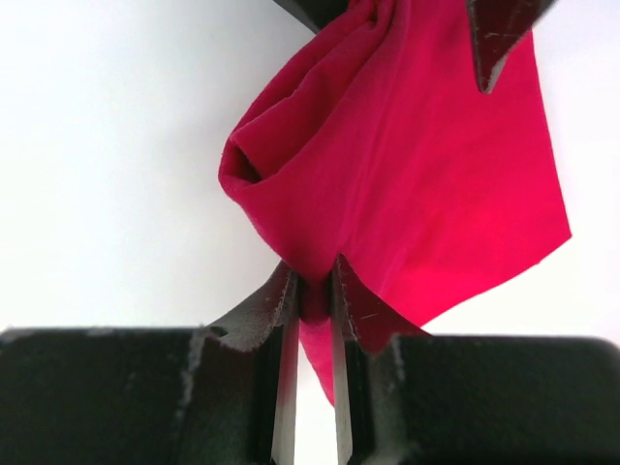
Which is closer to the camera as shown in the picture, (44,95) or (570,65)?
(44,95)

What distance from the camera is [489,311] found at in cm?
30.3

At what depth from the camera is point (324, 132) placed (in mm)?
125

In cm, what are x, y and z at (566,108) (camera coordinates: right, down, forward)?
(16.4, -8.3, 24.4)

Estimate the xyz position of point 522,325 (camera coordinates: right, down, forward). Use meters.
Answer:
(0.177, 0.076, 0.320)

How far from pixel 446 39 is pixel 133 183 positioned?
6.68 inches

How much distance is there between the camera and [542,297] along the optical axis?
1.028ft

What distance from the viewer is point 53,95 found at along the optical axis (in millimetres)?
169

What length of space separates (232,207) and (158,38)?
89mm

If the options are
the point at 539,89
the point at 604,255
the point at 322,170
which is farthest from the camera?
the point at 604,255

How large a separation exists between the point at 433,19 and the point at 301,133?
0.309 ft

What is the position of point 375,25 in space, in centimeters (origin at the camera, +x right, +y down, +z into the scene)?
(2.3, -8.0, 14.4)

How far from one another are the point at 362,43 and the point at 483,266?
0.556ft

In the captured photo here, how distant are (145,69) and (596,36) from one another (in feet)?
0.85

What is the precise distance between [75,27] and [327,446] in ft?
1.09

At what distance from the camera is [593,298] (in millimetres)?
333

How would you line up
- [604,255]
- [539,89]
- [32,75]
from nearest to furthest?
1. [32,75]
2. [539,89]
3. [604,255]

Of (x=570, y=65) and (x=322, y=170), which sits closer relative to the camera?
(x=322, y=170)

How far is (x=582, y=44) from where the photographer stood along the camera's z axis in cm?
22.8

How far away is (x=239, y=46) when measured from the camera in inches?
7.12

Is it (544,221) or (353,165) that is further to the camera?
(544,221)

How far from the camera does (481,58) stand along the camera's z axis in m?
0.14

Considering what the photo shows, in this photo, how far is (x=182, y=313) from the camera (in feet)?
0.76
